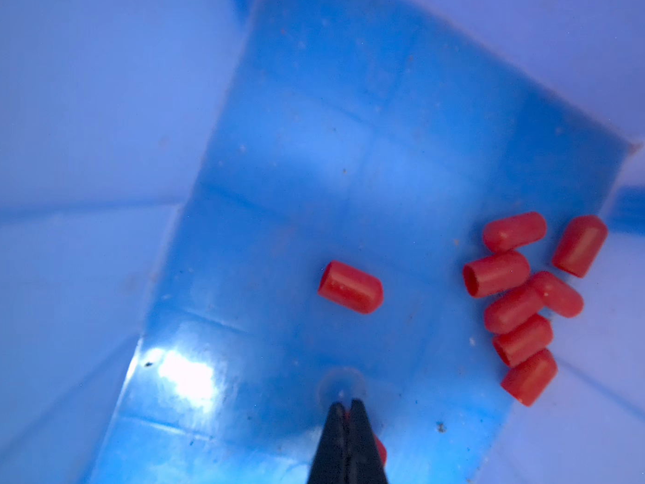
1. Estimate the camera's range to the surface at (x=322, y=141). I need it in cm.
9.2 cm.
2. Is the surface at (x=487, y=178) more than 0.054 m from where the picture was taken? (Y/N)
Y.
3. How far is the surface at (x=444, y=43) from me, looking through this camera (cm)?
8.9 cm.
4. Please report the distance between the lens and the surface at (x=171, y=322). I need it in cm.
9.7 cm.
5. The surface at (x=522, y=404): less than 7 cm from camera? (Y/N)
N.
